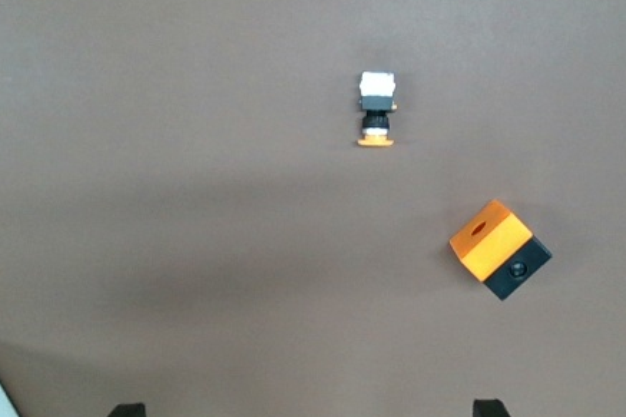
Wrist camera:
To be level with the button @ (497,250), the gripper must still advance 15.5 inches.
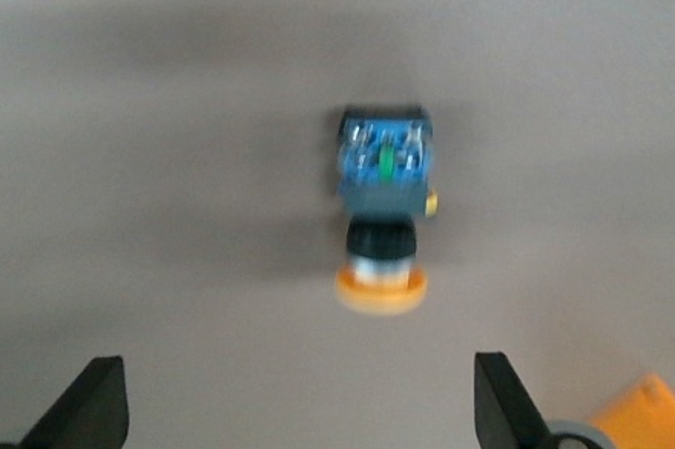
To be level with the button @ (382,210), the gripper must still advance 2.7 inches.
